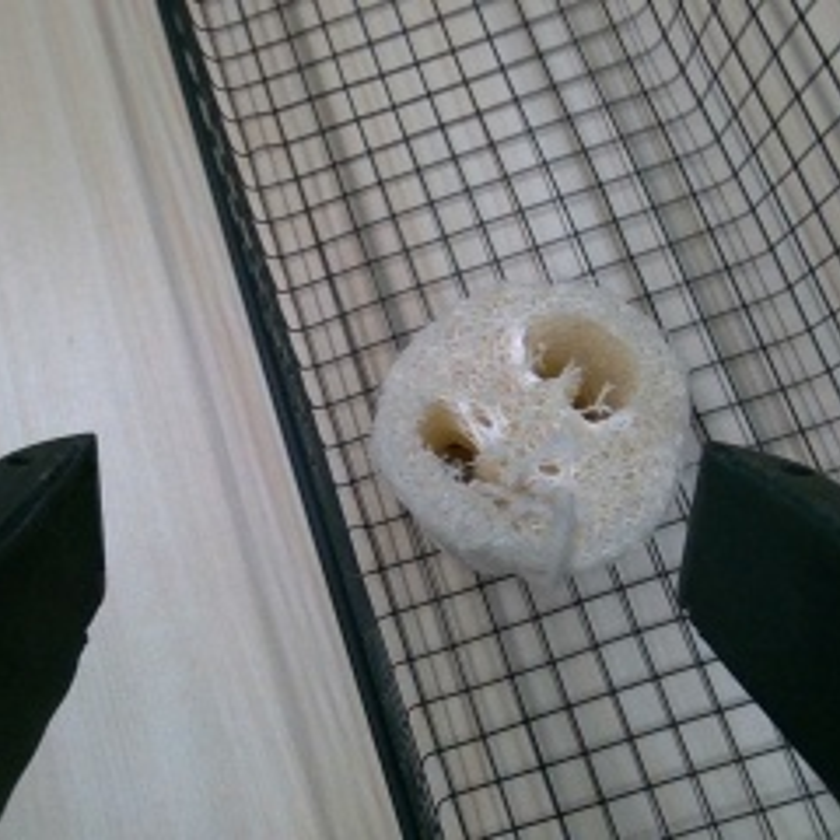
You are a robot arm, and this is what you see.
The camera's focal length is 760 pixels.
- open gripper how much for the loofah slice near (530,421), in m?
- 0.061m.
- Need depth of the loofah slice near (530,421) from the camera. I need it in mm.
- 151mm.
